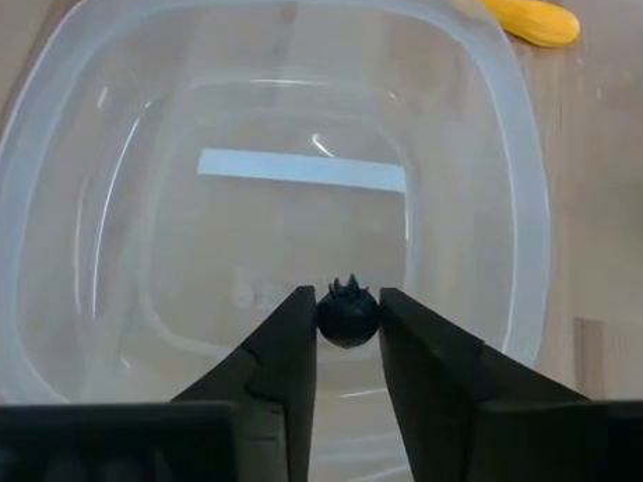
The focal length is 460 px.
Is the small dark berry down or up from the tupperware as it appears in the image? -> down
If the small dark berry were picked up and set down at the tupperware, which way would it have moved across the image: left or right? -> left
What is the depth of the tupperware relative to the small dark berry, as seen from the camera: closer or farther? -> farther
